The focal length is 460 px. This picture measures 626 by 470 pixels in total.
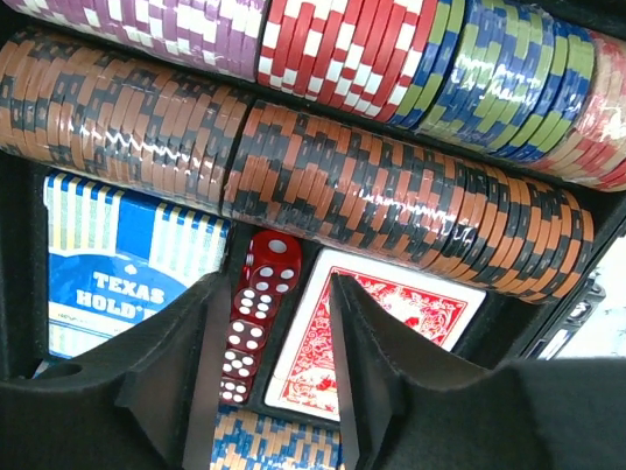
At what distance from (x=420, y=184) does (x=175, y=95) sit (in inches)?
2.91

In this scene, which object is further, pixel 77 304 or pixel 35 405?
pixel 77 304

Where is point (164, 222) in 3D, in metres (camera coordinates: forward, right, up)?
(0.158, -0.052, 0.005)

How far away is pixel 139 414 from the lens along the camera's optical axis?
0.062 meters

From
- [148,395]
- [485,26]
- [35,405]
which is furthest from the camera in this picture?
[485,26]

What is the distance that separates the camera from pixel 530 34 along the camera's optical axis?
11.0 centimetres

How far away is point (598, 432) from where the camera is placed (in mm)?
31

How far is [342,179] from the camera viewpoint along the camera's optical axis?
0.129 m

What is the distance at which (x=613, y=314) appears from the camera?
20.7 centimetres

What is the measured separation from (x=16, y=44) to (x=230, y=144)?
6.4 centimetres

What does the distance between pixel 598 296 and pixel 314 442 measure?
5.28 inches

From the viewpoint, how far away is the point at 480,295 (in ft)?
0.571

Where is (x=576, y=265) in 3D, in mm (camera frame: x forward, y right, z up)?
(139, 79, -9)

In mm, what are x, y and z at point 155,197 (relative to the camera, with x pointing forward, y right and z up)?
(157, -55, 13)

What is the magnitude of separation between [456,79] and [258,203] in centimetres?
6.2

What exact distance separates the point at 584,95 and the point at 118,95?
120 millimetres

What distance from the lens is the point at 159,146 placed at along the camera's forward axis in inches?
4.90

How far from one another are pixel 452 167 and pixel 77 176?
125mm

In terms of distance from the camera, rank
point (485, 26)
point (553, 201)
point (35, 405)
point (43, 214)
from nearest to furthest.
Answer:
1. point (35, 405)
2. point (485, 26)
3. point (553, 201)
4. point (43, 214)

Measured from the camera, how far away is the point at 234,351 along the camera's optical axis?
19.2 cm

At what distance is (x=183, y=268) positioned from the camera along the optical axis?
0.168 meters

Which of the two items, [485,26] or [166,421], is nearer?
[166,421]

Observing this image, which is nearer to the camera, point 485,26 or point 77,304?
point 485,26
